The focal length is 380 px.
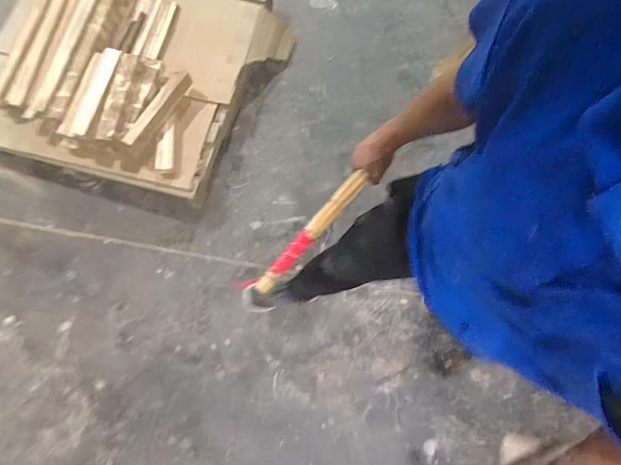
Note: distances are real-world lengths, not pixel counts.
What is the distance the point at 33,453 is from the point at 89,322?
0.506 m

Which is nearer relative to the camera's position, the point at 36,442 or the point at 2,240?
the point at 36,442

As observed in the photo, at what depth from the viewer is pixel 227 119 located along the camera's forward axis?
159.8 centimetres

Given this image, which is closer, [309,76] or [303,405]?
[303,405]

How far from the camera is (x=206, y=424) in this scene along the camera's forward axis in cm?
142.8

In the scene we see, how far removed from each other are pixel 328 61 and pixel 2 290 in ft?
5.331

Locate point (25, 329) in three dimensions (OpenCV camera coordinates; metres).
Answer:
(-1.123, 0.384, 1.502)

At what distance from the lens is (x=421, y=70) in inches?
67.88

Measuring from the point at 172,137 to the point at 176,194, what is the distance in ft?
0.709

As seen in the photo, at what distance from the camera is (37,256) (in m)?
1.699

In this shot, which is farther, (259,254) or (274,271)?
(259,254)

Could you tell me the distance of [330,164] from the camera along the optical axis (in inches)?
65.07

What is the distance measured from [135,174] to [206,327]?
2.150 feet

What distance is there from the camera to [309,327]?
1.485 metres

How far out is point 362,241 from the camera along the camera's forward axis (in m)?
0.835

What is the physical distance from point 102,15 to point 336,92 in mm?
1040

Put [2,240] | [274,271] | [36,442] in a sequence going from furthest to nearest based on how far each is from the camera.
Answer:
[2,240]
[36,442]
[274,271]

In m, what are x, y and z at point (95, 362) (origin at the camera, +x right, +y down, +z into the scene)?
(-0.818, 0.495, 1.447)

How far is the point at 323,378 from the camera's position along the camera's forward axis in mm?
1459

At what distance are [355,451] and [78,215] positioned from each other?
1474 millimetres

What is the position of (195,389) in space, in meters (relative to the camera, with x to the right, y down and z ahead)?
(-0.439, 0.598, 1.453)

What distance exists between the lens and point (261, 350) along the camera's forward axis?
1.469 metres

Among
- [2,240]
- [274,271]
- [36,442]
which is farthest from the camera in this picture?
[2,240]
